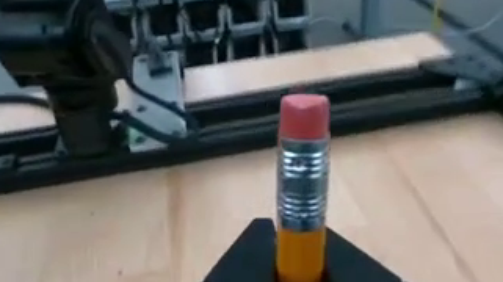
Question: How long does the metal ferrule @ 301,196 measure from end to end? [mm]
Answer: 14

